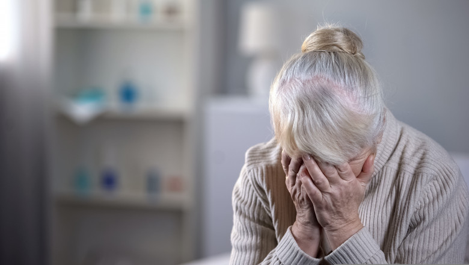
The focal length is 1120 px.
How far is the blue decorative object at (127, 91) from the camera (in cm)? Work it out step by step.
Edges: (128, 80), (128, 104)
Real size ≈ 12.4 cm
Size in the image = 104 - 80 = 24 px
Depth = focal length × real size / size in the image = 1120 × 12.4 / 24 = 578.7 cm
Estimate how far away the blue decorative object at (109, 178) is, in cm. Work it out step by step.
Edges: (109, 168), (109, 191)
Real size ≈ 12.3 cm
Size in the image = 191 - 168 = 23 px
Depth = focal length × real size / size in the image = 1120 × 12.3 / 23 = 599.0 cm
